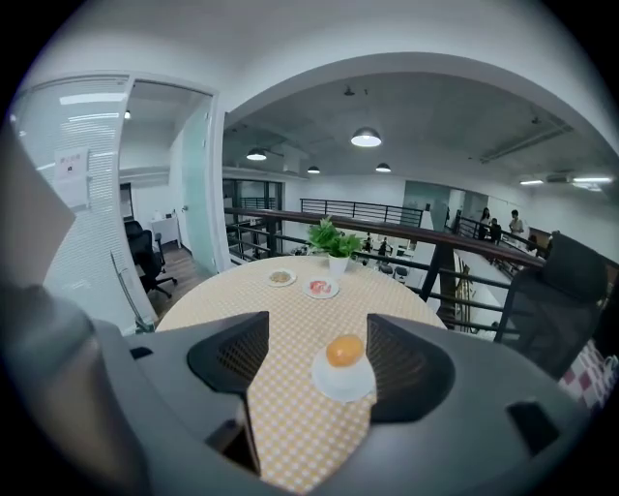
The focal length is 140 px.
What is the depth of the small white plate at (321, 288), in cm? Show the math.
Real size ~ 15.2 cm
Edge pixels: (303, 288), (338, 288)
Size in pixels = 338 - 303 = 35 px
Distance from the camera = focal length * real size / size in pixels = 140 * 15.2 / 35 = 60.8 cm
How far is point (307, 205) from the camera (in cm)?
757.4
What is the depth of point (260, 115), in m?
3.03
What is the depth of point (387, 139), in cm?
426.6
